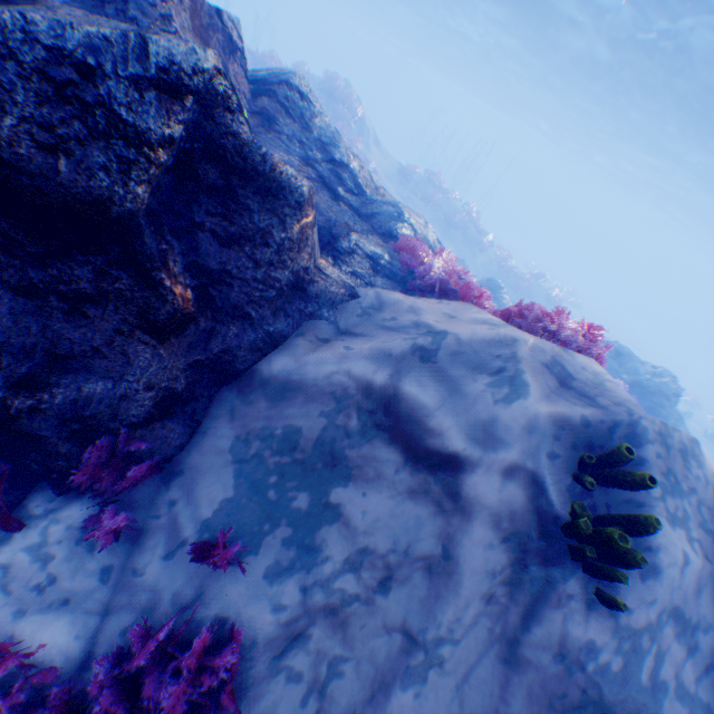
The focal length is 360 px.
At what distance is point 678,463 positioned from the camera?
357 cm

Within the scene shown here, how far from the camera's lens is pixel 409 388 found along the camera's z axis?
369 cm

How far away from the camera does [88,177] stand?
2188 millimetres

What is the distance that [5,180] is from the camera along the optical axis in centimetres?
210

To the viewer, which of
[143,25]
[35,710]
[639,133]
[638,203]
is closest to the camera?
[35,710]

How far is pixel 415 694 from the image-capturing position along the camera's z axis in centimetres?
283

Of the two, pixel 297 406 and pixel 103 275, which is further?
pixel 297 406

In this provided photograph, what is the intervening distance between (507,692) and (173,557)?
2990mm

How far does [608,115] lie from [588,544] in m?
36.8

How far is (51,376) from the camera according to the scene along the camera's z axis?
2.75 m

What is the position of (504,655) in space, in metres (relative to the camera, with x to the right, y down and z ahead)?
(1.20, 2.43, 2.91)

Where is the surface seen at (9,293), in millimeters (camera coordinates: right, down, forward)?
(-2517, -457, 2586)

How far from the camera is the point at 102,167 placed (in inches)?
87.1

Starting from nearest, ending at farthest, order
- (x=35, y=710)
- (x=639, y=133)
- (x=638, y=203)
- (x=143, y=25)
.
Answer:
1. (x=35, y=710)
2. (x=143, y=25)
3. (x=639, y=133)
4. (x=638, y=203)

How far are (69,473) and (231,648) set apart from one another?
6.62ft

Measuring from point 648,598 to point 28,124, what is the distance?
18.1 feet

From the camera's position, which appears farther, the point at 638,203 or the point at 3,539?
the point at 638,203

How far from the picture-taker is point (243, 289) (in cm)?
364

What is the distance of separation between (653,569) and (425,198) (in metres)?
23.3

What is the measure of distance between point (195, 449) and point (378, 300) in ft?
9.15

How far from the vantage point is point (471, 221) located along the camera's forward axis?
24.5m

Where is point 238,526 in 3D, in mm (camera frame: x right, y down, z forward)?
(-1086, 1545, 3264)

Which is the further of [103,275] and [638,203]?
[638,203]
